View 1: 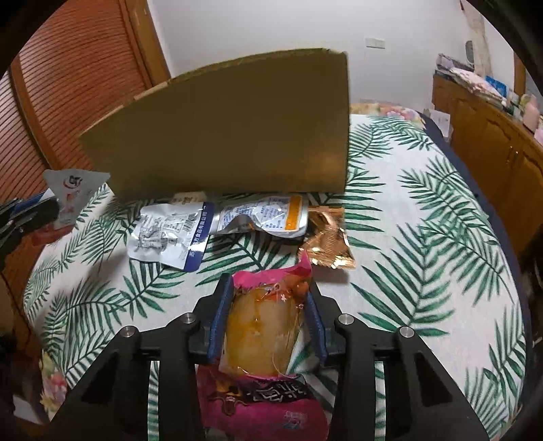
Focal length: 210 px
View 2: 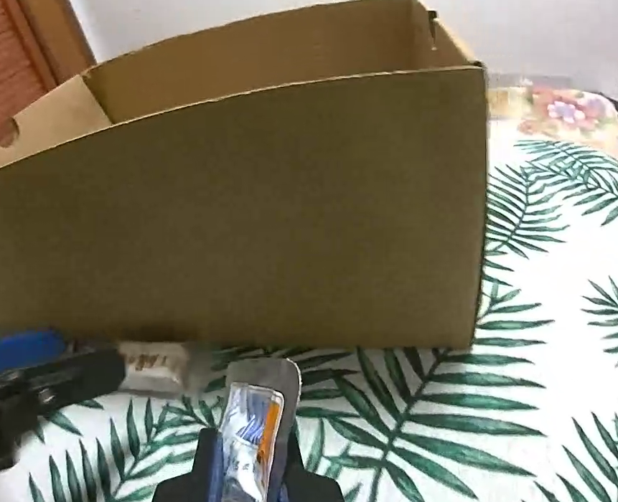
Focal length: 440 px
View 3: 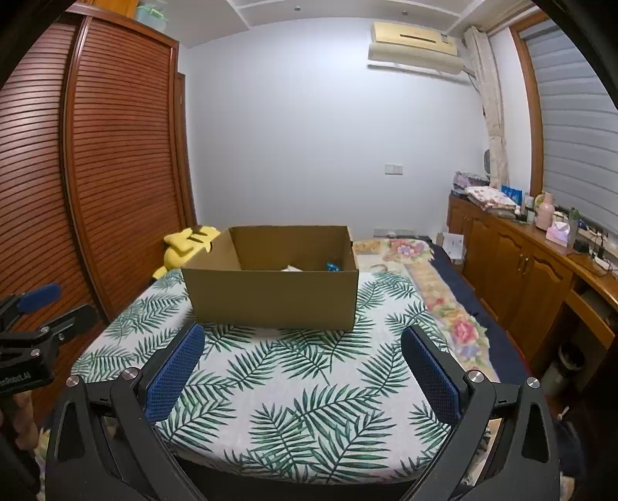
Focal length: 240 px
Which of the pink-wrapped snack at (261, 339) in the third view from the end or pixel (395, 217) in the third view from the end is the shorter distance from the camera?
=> the pink-wrapped snack at (261, 339) in the third view from the end
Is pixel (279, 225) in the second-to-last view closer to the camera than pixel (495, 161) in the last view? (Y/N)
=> Y
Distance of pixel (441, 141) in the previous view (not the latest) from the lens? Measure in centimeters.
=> 12.8 cm
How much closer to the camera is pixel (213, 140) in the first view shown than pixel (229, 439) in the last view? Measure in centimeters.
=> 5.5 cm
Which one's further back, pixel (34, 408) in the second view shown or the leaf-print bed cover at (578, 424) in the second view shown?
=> the leaf-print bed cover at (578, 424) in the second view shown
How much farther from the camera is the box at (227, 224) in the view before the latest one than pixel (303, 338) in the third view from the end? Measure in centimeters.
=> 4.9 cm
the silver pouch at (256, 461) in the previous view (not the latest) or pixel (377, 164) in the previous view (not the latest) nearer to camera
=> the silver pouch at (256, 461) in the previous view (not the latest)
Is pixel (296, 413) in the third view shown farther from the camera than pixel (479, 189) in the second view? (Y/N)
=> Y
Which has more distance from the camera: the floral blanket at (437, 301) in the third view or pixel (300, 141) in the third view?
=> pixel (300, 141) in the third view
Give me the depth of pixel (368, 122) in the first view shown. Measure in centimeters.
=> 28.1 cm
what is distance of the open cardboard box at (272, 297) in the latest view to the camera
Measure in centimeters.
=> 38.6 cm
